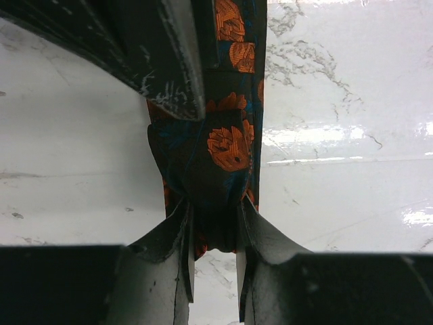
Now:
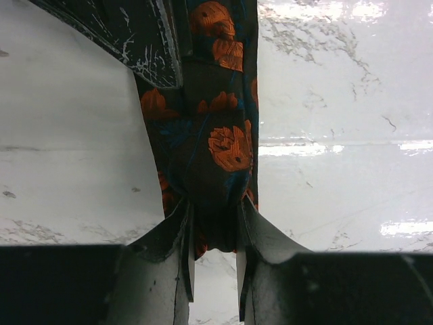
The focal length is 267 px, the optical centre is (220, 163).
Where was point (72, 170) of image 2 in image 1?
[71, 193]
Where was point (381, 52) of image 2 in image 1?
[361, 72]
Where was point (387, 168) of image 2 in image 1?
[375, 184]
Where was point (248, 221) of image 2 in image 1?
on the gripper
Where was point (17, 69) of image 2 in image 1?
[14, 106]
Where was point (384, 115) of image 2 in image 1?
[369, 133]
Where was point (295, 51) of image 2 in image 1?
[272, 76]
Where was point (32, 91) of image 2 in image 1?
[29, 125]
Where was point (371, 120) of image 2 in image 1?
[355, 139]
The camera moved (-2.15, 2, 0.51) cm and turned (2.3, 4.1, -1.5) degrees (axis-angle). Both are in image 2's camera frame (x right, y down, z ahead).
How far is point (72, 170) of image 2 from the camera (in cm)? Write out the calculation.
In image 1: (71, 193)
Lens distortion: small
Corrected for the turn = (71, 193) rotated by (-2.3, -4.1, 1.5) degrees = (43, 201)
Shift in y = 201 - 170 = 31 px
Pixels from centre = 201 - 163 = 38 px
Depth = (focal length * move down - pixels from centre * move ahead) / shift = (267 * 2 - 38 * 0.51) / 31 = (534 - 19.38) / 31 = 514.62 / 31 = 16.6 cm
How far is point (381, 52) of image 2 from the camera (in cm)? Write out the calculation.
In image 1: (361, 72)
Lens distortion: small
Corrected for the turn = (361, 72) rotated by (-2.3, -4.1, 1.5) degrees = (338, 90)
Shift in x = 338 - 381 = -43 px
Pixels from centre = 338 - 220 = 118 px
Depth = (focal length * move right - pixels from centre * move ahead) / shift = (267 * (-2.15) - 118 * 0.51) / (-43) = (-574.05 - 60.18) / (-43) = -634.23 / (-43) = 14.7 cm
